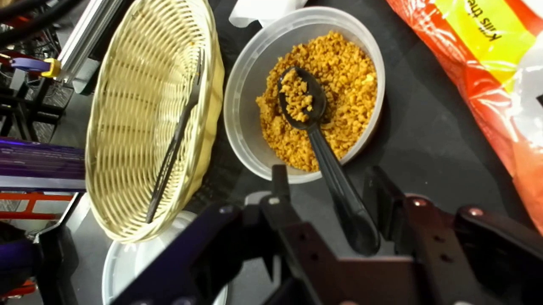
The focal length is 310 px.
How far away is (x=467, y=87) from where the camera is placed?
15.8 centimetres

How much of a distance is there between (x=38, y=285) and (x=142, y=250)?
0.204 m

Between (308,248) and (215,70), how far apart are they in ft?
0.646

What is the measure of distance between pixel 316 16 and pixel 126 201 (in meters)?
0.242

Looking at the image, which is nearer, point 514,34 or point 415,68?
point 514,34

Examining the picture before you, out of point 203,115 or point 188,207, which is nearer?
point 203,115

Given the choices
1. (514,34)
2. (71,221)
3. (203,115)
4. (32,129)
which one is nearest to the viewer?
(514,34)

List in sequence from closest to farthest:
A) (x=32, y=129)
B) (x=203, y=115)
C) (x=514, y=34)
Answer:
(x=514, y=34)
(x=203, y=115)
(x=32, y=129)

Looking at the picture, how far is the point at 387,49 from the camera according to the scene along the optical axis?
0.718ft

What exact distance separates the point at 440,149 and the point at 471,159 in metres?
0.017

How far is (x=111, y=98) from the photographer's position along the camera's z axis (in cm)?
32.2

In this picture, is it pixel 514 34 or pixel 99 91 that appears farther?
pixel 99 91

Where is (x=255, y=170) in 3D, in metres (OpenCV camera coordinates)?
(-0.012, 0.012, 0.214)

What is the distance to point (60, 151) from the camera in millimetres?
301

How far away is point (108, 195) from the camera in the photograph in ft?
1.009

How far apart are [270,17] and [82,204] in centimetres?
35.4

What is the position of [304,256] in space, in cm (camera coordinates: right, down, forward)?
(0.9, 2.9, 8.7)

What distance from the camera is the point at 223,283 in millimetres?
112

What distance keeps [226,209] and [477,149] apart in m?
0.153

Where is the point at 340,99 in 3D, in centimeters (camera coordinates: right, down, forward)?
(5.0, -3.9, 22.6)

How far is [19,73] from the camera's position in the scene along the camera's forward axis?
77.58 inches

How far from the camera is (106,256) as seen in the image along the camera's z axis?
376mm

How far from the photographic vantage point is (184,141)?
12.18 inches
